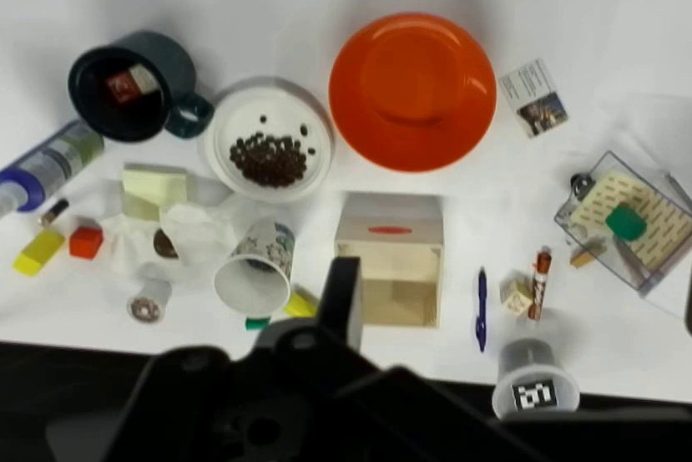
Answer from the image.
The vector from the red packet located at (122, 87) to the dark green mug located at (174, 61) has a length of 7 centimeters.
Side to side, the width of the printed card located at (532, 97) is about 5 centimeters.
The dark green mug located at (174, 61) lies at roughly 64 centimeters from the camera.
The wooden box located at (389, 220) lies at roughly 76 centimeters from the camera.
